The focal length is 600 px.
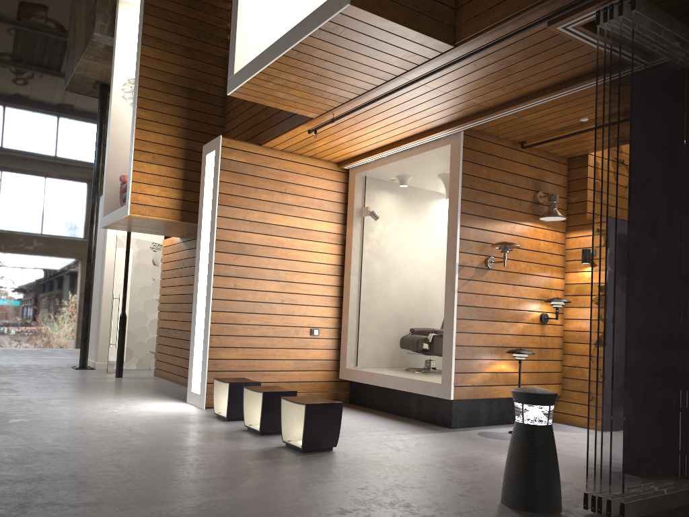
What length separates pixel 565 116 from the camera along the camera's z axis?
5608 millimetres

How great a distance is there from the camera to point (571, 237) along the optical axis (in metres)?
6.87

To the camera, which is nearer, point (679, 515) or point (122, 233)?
point (679, 515)

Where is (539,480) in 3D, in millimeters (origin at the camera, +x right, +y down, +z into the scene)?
(1119, 1103, 3425)

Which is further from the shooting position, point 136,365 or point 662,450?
point 136,365

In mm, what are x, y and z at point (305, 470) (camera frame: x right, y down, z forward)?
(-267, 1257, 4120)

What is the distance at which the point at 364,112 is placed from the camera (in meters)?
5.75

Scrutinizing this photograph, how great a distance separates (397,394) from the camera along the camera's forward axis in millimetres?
6850

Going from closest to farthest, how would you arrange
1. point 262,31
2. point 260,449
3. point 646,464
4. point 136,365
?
point 646,464 < point 260,449 < point 262,31 < point 136,365

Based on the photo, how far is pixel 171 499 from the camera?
10.9 feet

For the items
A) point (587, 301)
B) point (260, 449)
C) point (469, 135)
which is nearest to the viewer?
point (260, 449)

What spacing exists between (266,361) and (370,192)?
2.53m

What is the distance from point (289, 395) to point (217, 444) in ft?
2.70

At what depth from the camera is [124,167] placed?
873 centimetres

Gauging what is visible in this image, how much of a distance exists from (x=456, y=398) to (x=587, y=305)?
1963 mm

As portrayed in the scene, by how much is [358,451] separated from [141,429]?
1.96 m

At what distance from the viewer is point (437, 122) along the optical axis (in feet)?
19.5

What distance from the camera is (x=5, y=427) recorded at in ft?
16.6

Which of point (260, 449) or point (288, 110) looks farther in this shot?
point (288, 110)

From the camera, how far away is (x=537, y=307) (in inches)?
260

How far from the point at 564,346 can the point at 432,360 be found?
1.58 m

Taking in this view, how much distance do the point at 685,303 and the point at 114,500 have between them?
3545mm

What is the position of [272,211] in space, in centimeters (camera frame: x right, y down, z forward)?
(-86, -92, 711)
